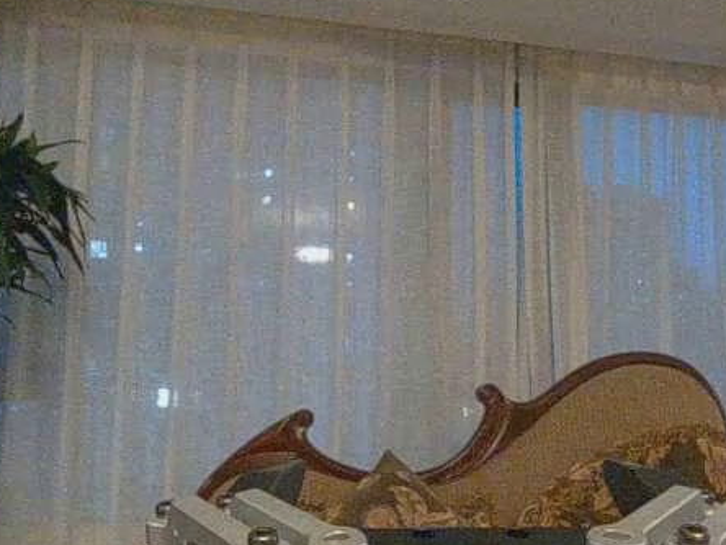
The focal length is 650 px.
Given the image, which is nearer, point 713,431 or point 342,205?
point 713,431

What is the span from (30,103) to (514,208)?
1.892m

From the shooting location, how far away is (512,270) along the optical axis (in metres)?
2.650

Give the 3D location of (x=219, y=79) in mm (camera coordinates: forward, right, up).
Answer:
(2642, -552, 749)

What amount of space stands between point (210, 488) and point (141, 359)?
2.816ft

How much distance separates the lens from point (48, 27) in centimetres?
260.5

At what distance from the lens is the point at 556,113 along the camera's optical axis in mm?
2801

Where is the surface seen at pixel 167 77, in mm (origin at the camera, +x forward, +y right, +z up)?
(2623, -746, 745)

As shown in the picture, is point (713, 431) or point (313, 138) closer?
point (713, 431)

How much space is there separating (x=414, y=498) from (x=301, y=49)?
1874 mm

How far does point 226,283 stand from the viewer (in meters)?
2.545

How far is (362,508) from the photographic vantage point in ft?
5.024

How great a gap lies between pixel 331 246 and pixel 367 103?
1.975ft

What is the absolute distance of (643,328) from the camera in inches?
105.50

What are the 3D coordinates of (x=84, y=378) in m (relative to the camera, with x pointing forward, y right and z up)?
(2.433, -1.017, -0.394)

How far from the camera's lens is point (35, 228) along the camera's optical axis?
1997mm

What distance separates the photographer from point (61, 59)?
2592mm

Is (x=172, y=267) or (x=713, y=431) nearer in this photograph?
(x=713, y=431)

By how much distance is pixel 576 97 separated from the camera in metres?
2.827

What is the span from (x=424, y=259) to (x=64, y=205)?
4.339 ft

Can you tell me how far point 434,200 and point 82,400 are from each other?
1.537 metres
